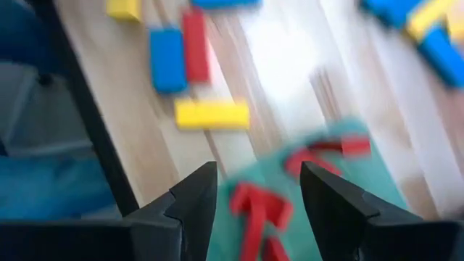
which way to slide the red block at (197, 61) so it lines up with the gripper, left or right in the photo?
Right.
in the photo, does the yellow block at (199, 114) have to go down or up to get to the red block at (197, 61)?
Up.
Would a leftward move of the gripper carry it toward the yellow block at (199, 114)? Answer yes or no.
Yes.
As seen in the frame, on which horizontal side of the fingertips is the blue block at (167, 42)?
Left.
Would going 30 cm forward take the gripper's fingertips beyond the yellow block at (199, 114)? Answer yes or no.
Yes.
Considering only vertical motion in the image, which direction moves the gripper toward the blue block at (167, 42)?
Up.
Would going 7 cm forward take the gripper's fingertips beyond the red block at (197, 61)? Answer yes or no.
No.
